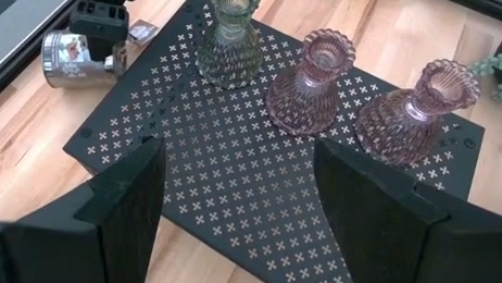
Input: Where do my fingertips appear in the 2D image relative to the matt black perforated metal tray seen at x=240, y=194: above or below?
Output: In the 2D image, the fingertips are above the matt black perforated metal tray seen at x=240, y=194.
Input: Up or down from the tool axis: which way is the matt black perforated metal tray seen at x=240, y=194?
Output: To aim directly at the matt black perforated metal tray seen at x=240, y=194, the end effector must shift, in its own frame, down.
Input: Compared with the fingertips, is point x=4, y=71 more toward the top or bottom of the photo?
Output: Point x=4, y=71 is closer to the top edge than the fingertips.
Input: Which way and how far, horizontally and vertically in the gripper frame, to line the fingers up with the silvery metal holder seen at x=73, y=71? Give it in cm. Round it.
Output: The sideways and vertical offset from the gripper's axis to the silvery metal holder seen at x=73, y=71 is 18 cm left and 6 cm down.
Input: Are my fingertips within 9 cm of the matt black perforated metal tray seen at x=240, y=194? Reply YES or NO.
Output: NO
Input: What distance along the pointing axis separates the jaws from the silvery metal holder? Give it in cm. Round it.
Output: The gripper's remaining advance to be level with the silvery metal holder is 32 cm.
